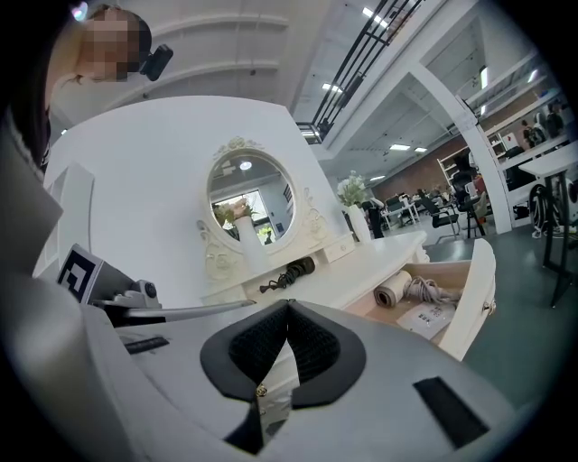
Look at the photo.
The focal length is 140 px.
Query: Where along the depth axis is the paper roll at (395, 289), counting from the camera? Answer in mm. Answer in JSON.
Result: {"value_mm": 307}
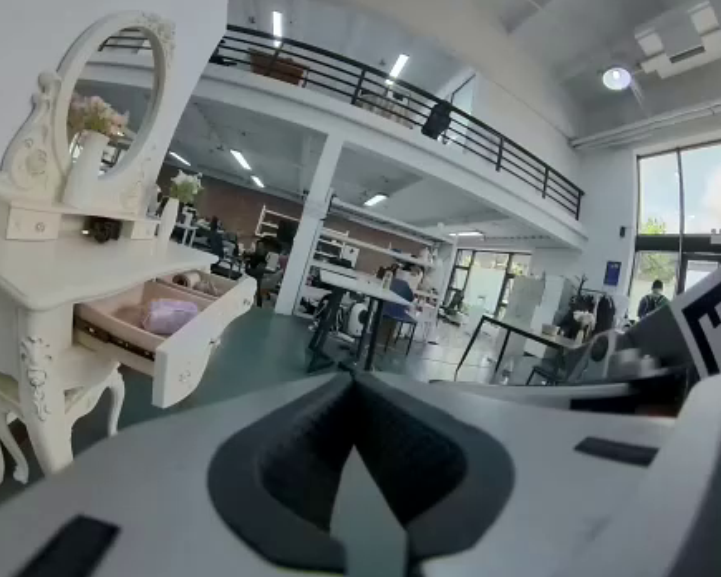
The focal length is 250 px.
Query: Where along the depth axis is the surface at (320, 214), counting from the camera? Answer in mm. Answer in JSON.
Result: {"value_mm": 2876}
